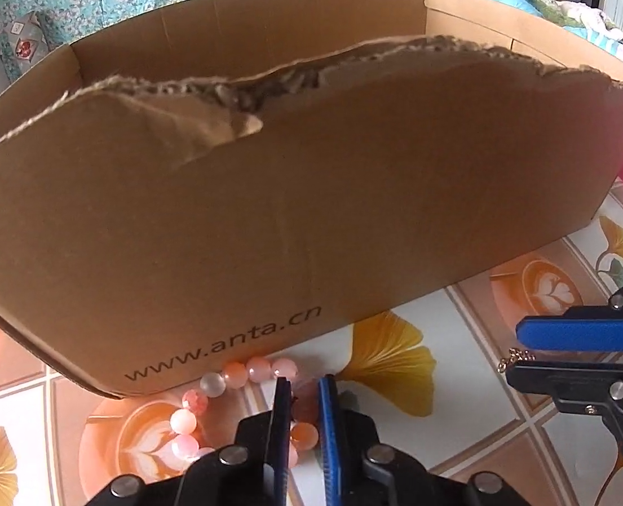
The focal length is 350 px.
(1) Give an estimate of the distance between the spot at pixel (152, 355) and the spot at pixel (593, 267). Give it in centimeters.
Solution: 23.7 centimeters
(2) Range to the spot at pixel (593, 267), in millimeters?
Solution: 162 millimeters
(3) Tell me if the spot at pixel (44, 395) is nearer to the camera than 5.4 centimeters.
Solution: No
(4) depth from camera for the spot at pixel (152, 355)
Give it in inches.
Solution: 4.1 inches
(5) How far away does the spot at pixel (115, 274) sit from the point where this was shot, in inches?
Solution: 2.9 inches
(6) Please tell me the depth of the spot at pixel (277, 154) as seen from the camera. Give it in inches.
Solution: 2.7 inches
